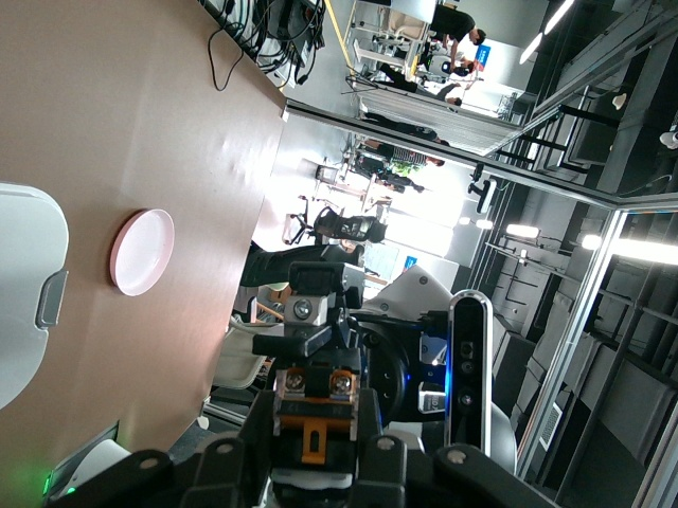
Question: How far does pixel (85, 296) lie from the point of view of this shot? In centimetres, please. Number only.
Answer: 73.9

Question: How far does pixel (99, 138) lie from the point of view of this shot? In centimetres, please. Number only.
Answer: 65.5

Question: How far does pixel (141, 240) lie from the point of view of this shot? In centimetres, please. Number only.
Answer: 84.0

